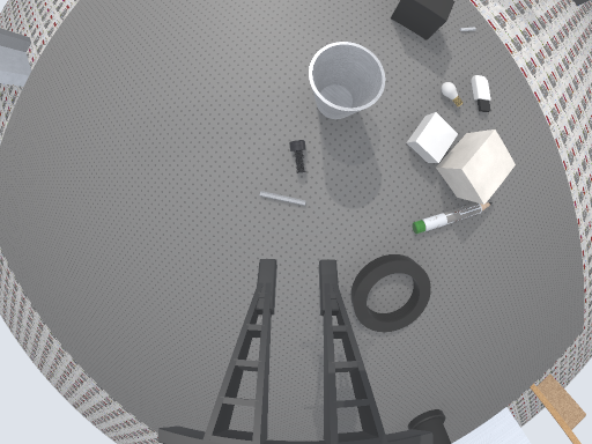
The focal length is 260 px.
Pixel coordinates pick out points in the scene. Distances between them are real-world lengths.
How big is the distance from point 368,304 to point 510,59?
1.504ft

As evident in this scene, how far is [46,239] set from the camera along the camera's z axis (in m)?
0.35

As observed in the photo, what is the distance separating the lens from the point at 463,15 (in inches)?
9.33

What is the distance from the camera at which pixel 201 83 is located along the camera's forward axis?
28.2cm

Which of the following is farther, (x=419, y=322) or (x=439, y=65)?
(x=419, y=322)

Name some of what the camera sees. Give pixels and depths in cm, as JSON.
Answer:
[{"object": "cup", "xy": [346, 79], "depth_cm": 25.3}, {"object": "block", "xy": [433, 138], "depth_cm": 25.9}, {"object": "marker", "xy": [449, 217], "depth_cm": 29.2}, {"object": "bulb", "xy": [451, 93], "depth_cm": 25.4}, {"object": "bolt", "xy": [297, 154], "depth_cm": 28.6}]

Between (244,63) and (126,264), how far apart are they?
13.60 inches

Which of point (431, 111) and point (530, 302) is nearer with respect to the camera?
point (431, 111)

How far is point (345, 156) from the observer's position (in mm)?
298

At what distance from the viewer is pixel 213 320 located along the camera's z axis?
1.171ft

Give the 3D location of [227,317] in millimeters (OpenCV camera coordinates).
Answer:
(-103, 142, 354)

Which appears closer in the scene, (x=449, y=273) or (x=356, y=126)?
(x=356, y=126)

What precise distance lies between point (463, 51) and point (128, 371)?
2.774 ft

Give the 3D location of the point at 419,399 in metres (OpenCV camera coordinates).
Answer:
(0.251, 0.361, 0.390)

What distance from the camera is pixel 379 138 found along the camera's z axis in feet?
0.95

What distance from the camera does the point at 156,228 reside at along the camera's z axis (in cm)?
32.8

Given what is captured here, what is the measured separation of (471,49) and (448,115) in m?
0.13

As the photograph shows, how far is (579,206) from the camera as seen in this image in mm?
1084
